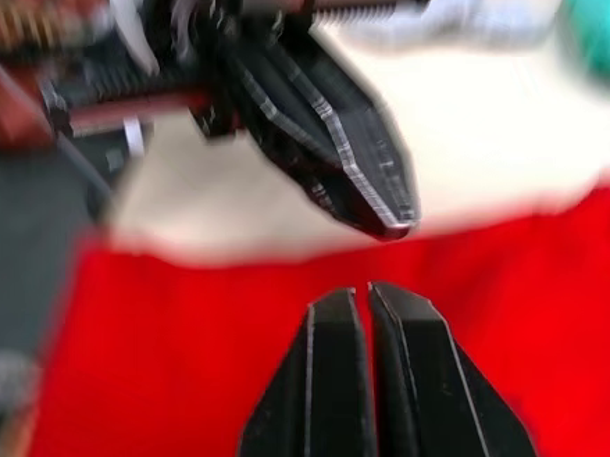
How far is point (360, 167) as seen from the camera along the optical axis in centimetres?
12.3

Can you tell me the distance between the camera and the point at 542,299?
186mm

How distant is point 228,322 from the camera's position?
7.05 inches

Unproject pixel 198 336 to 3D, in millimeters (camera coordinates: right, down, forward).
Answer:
(-34, 35, 175)

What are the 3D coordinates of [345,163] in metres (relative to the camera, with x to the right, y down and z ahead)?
(0.009, -0.015, 0.123)

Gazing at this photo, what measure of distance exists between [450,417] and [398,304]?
22 millimetres

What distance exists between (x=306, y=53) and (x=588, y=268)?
13.4 cm

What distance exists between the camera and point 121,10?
159 millimetres

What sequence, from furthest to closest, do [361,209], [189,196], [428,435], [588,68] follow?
[588,68], [189,196], [361,209], [428,435]

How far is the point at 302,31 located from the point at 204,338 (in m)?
0.097

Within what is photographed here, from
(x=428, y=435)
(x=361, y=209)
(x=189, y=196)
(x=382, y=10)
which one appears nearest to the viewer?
(x=428, y=435)

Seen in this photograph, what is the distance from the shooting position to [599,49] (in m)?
0.323

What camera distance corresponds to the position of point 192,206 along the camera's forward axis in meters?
0.238

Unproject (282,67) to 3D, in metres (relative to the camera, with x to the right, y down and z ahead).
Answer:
(-0.005, -0.041, 0.141)

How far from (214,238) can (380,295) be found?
14.3 cm

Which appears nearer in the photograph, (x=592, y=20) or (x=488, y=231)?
(x=488, y=231)

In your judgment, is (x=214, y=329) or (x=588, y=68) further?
(x=588, y=68)

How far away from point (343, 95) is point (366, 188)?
0.028 m

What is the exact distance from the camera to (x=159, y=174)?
0.854ft

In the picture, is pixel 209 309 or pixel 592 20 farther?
pixel 592 20

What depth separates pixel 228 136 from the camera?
0.615ft

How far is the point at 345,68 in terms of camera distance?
0.477 feet
